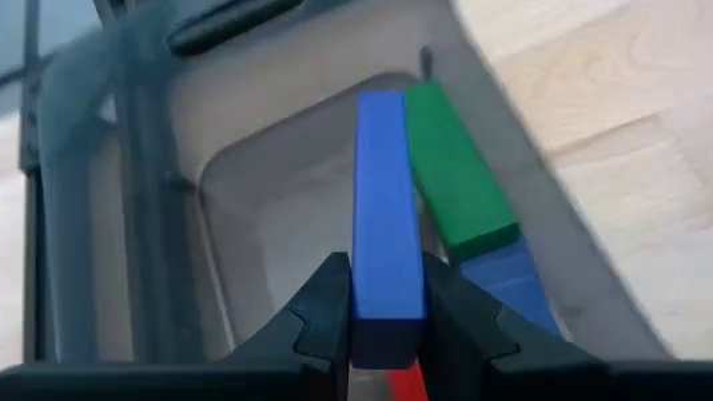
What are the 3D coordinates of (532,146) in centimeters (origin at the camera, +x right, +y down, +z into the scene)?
(7.2, -2.2, 18.2)

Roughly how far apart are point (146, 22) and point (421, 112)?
0.105 m

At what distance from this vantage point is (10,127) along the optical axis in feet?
0.854

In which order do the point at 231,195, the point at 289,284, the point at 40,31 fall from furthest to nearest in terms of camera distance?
the point at 40,31
the point at 231,195
the point at 289,284

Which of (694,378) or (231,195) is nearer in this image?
(694,378)

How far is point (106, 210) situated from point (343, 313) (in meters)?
0.171

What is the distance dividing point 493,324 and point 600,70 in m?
0.159

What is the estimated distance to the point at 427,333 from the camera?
0.081 meters

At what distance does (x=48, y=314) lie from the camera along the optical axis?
0.621 feet

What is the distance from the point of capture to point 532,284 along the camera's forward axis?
144mm

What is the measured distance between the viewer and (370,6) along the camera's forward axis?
0.222 metres

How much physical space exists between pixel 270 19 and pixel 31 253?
160 millimetres

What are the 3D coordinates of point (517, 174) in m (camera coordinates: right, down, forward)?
(0.065, -0.011, 0.179)

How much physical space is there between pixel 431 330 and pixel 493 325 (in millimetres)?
14

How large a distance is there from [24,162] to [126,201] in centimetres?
7.4

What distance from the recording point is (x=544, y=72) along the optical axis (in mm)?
191

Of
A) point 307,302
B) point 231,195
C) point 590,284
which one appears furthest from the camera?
point 231,195

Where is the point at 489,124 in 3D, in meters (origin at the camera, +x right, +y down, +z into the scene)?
(0.057, -0.032, 0.188)

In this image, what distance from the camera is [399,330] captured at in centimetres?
8.3

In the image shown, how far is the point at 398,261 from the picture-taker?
89 millimetres

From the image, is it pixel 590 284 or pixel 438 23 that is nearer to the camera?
pixel 590 284

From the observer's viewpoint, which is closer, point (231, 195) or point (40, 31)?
point (231, 195)

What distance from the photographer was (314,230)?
0.191 meters
